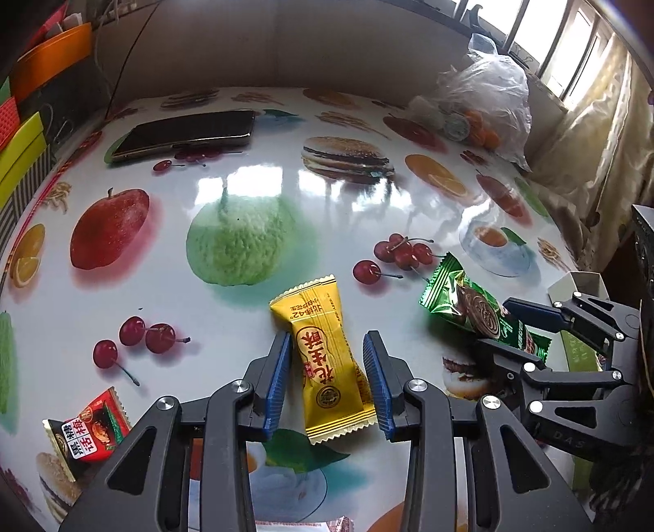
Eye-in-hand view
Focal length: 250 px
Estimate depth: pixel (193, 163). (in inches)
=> Approximately 7.3 in.
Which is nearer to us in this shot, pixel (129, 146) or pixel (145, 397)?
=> Pretty sure it's pixel (145, 397).
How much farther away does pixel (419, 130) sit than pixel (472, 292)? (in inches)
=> Depth difference is 6.6 in.
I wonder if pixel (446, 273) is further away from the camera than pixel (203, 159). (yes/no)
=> No
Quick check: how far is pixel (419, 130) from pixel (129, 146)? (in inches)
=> My estimate is 15.0 in.
